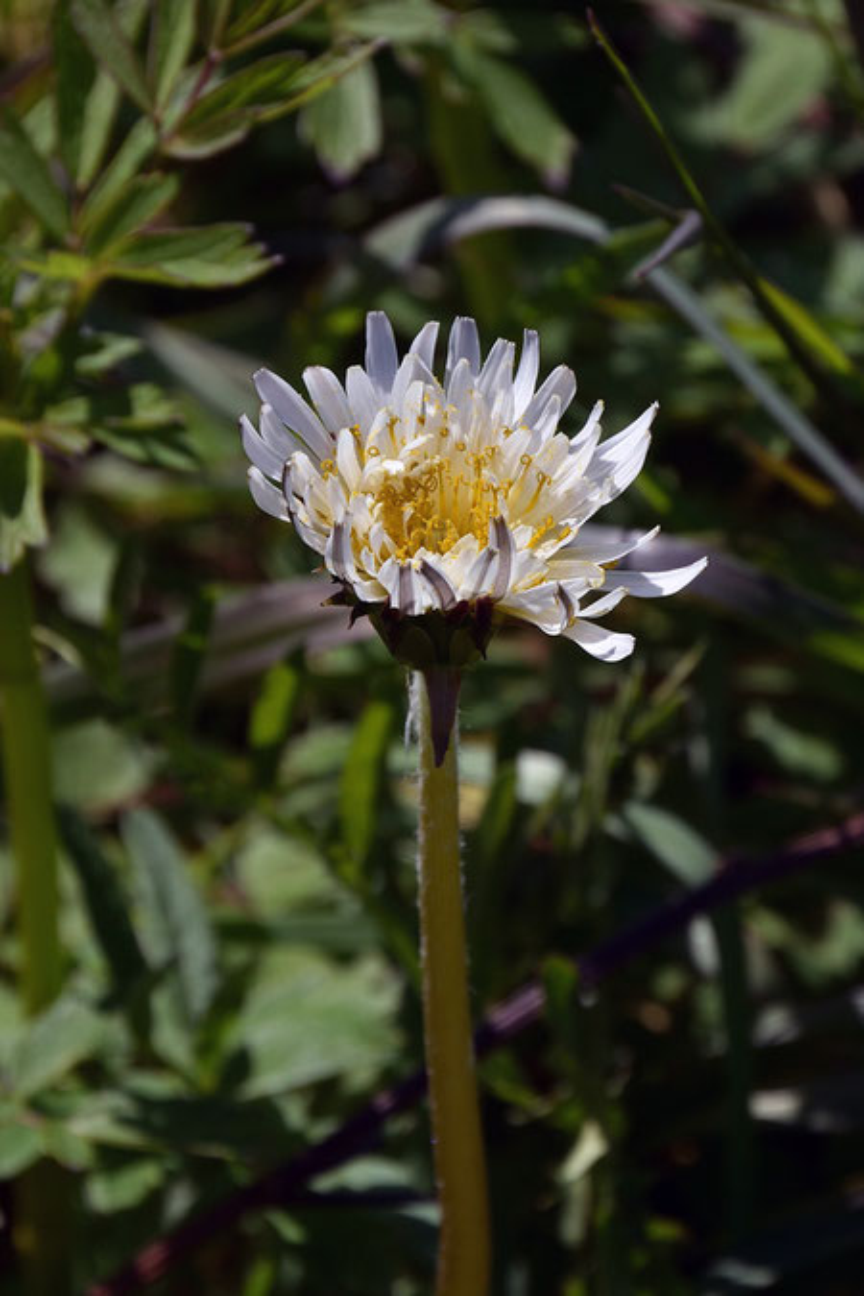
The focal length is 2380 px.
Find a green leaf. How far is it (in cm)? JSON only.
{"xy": [171, 911], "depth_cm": 23.6}
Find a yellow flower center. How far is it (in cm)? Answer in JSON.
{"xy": [438, 504], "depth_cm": 18.0}
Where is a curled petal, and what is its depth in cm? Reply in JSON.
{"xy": [655, 580], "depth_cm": 17.8}
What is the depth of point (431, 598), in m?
0.166
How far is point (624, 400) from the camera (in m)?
0.279
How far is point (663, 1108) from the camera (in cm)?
23.9
